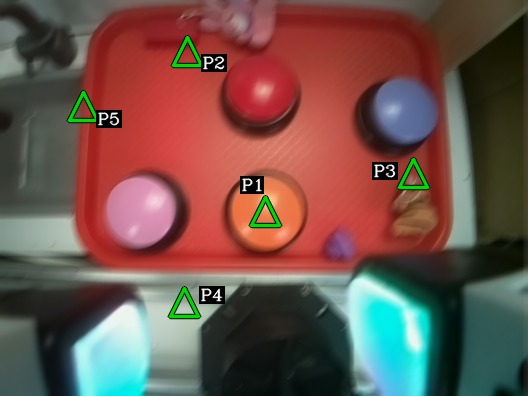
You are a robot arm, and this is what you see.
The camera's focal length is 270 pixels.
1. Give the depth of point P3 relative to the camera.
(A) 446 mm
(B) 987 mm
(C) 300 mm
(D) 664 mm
(C)
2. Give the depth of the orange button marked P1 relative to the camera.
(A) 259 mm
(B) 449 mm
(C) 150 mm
(A)
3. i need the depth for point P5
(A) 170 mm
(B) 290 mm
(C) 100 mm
(B)
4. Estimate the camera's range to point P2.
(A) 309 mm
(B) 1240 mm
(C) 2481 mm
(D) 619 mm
(A)
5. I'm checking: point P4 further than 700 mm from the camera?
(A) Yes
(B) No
(B)
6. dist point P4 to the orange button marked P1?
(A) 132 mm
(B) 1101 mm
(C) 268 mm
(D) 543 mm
(A)
